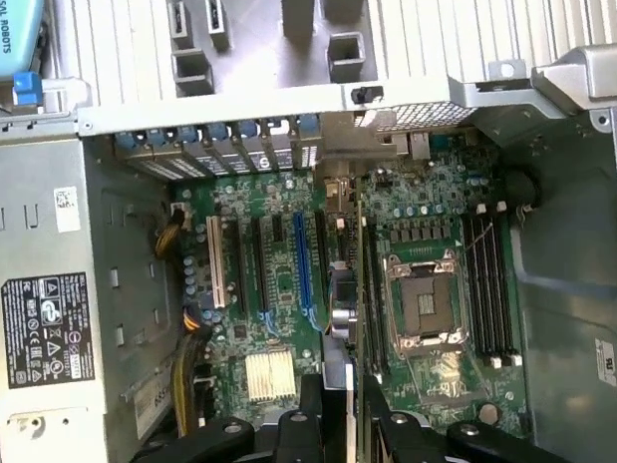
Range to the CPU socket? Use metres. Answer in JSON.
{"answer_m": 0.380}
